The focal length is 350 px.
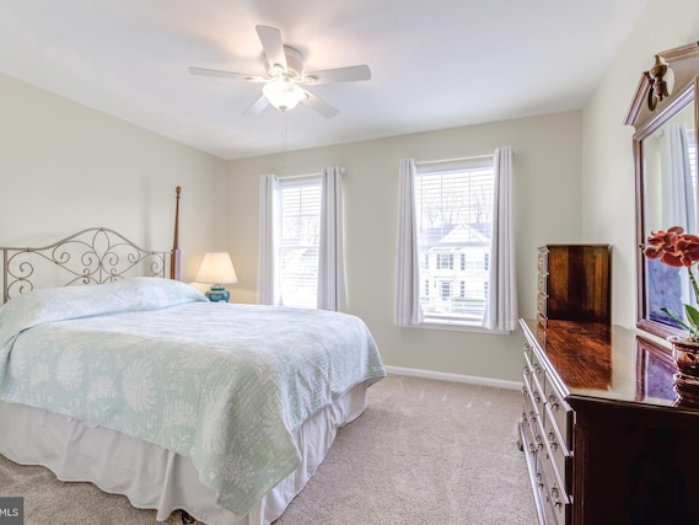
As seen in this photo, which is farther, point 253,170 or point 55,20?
point 253,170

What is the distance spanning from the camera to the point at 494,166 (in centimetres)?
352

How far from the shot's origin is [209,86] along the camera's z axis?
278cm

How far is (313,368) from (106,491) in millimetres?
1248

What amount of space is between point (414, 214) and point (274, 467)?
2871mm

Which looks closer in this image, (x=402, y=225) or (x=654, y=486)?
(x=654, y=486)

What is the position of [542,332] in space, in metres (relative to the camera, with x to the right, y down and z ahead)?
(1.03, 0.38, 1.97)

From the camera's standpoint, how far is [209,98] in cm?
299

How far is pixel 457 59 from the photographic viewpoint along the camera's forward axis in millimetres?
2474

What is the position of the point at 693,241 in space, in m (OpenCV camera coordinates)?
(0.93, -0.06, 1.01)

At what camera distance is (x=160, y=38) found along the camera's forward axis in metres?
2.14

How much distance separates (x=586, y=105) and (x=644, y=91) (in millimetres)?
1549

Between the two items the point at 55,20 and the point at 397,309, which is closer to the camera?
the point at 55,20

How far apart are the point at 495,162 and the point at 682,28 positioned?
1.87 meters

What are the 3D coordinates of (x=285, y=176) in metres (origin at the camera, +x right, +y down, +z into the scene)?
(-0.82, -1.09, 4.44)

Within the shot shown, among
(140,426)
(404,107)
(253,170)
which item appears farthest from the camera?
(253,170)

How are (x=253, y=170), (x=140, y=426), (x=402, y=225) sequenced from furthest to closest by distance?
(x=253, y=170), (x=402, y=225), (x=140, y=426)

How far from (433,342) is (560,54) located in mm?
2685

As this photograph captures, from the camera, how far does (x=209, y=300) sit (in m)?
3.68

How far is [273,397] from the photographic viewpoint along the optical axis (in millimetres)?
1557

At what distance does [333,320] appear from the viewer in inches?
102

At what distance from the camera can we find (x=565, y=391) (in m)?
1.04

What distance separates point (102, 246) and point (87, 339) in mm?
1749
